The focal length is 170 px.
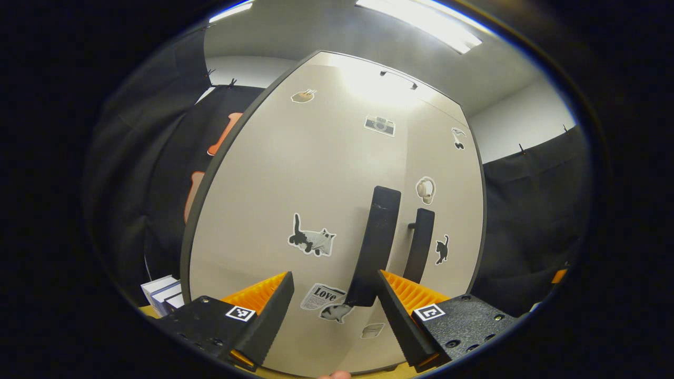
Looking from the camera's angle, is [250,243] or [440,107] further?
[440,107]

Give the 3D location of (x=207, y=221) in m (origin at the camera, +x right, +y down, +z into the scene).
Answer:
(-0.166, 0.041, 0.168)

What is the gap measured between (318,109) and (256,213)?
0.695 feet

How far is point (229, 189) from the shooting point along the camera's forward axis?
0.614 ft

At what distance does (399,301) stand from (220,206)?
0.727 feet

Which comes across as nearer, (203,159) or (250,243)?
(250,243)

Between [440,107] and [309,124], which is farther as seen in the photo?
[440,107]

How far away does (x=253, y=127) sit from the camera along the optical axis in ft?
0.707

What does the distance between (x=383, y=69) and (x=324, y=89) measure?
260 mm

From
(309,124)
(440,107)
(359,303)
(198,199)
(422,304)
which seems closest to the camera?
(422,304)

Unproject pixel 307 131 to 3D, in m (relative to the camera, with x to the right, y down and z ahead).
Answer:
(-0.043, -0.106, 0.236)

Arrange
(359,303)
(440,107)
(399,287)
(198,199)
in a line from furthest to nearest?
(440,107), (198,199), (359,303), (399,287)

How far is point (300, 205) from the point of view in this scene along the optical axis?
204mm

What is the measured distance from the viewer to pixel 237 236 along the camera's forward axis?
17.5 cm

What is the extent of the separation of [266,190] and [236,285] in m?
0.147

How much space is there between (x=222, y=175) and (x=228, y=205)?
0.049 metres

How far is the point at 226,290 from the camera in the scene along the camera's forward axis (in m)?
0.145

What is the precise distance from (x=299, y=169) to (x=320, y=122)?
0.098m

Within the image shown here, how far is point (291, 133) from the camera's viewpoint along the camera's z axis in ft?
0.750

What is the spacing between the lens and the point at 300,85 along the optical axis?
26.4 cm

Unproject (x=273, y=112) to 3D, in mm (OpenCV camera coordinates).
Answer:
(-102, -148, 231)

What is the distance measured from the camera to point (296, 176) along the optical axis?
8.41 inches

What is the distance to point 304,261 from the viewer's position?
18.4 centimetres
